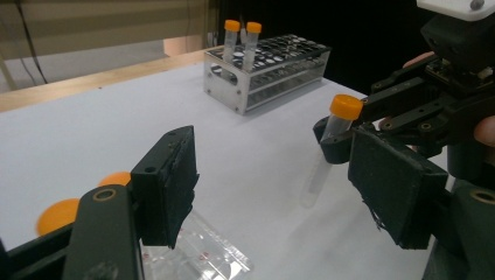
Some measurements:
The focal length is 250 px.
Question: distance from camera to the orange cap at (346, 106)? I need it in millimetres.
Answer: Close to 177 mm.

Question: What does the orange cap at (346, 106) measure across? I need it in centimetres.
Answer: Somewhere near 2 cm.

